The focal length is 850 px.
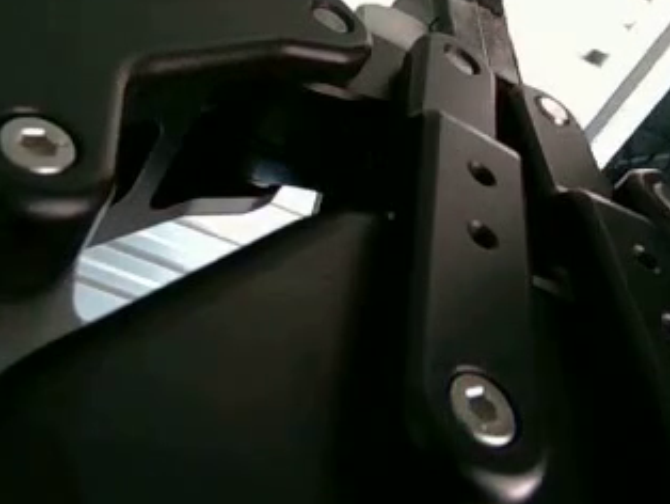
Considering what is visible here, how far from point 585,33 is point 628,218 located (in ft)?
0.98

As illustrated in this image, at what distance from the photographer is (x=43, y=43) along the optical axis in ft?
0.28

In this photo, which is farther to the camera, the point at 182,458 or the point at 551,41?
the point at 551,41

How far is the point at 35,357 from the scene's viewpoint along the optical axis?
67 millimetres

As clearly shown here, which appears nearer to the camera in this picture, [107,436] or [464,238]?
[107,436]

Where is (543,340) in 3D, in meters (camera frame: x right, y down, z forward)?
(0.023, 0.010, 0.095)

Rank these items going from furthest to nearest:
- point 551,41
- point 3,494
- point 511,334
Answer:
point 551,41, point 511,334, point 3,494

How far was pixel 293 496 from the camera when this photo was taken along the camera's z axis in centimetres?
6.7

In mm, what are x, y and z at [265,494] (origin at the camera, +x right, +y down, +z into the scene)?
(-5, 18, 66)

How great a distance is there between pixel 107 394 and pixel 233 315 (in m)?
0.01

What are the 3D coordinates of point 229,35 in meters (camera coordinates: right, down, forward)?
(-0.013, -0.026, 0.102)

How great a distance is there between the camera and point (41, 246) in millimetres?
76

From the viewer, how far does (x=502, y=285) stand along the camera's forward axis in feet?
0.28

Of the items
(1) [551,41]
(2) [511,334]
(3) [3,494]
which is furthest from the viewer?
(1) [551,41]

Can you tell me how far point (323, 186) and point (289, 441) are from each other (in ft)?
0.18

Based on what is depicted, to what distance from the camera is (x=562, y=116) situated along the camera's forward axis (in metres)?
0.14

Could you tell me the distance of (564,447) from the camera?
8.3 cm

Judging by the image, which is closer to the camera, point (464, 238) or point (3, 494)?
point (3, 494)

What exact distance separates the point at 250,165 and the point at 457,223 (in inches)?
1.40

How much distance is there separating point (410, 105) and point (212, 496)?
64 millimetres

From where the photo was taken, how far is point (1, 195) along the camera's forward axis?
71 millimetres

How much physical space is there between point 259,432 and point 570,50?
0.36 meters

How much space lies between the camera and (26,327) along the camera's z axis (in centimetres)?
7.8
